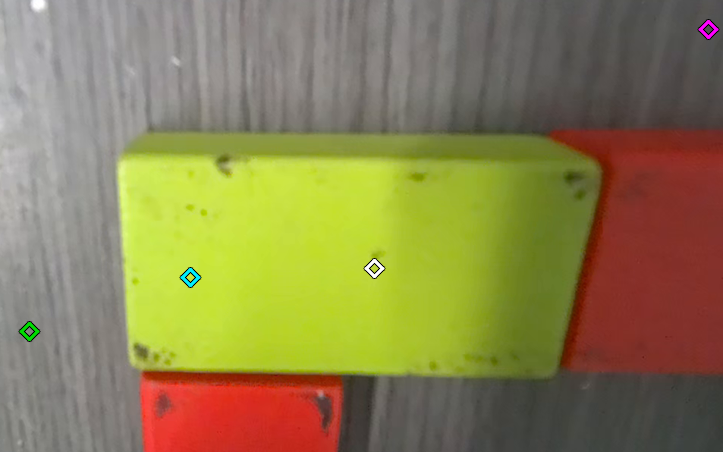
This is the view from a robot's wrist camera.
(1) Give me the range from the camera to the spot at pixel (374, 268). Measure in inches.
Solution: about 2.6 inches
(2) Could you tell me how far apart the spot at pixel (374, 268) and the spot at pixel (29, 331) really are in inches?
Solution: about 2.4 inches
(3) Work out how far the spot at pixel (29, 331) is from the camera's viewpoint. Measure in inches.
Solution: about 3.1 inches
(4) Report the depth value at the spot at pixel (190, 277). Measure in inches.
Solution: about 2.4 inches
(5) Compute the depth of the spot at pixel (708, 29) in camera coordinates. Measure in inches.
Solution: about 3.3 inches
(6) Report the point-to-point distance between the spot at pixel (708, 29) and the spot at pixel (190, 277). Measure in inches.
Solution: about 3.1 inches
